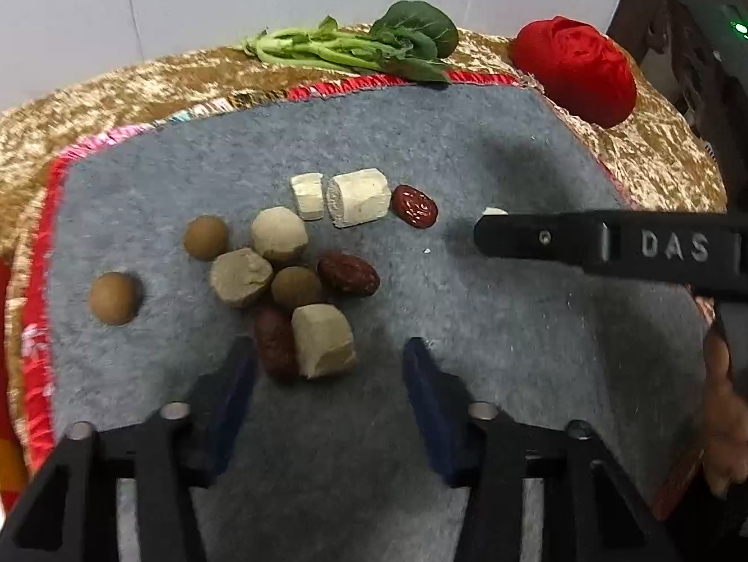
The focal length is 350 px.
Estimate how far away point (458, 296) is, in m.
0.166
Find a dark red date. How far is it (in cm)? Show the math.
Location: (275, 343)
Edges: (268, 302), (281, 384)
Span in the image = √((281 - 268)² + (384 - 302)²) = 83 px
True span ≈ 3.5 cm
Distance = focal length · true span / span in the image = 350 · 3.5 / 83 = 14.8 cm
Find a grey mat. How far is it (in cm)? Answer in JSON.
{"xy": [502, 144], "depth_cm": 22.7}
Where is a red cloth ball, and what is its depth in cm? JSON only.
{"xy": [578, 68], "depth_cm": 25.4}
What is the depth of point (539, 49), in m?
0.283
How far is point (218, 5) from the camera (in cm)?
25.0
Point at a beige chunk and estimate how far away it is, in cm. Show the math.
Location: (323, 341)
Edges: (317, 304), (329, 376)
Span in the image = √((329 - 317)² + (376 - 304)²) = 73 px
True span ≈ 2.9 cm
Distance = focal length · true span / span in the image = 350 · 2.9 / 73 = 13.9 cm
